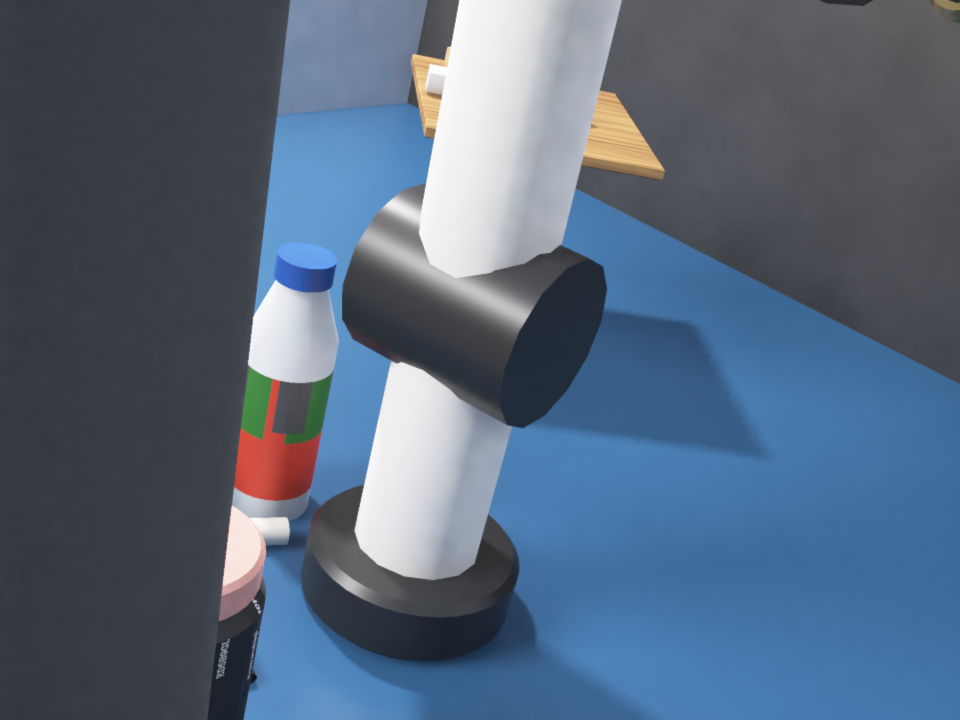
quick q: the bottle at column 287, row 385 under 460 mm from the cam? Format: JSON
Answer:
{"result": false}
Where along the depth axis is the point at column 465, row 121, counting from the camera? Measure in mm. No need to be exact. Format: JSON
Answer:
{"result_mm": 502}
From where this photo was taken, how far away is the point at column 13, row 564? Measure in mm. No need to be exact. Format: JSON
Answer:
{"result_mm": 169}
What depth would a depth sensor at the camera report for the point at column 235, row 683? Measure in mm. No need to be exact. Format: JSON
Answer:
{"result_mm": 429}
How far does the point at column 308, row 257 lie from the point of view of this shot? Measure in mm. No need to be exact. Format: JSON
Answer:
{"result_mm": 623}
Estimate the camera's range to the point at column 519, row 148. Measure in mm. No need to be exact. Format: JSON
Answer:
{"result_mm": 498}
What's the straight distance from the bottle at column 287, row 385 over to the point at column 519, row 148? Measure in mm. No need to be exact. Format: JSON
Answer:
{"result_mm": 201}
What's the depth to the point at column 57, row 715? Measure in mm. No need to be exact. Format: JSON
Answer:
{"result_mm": 184}
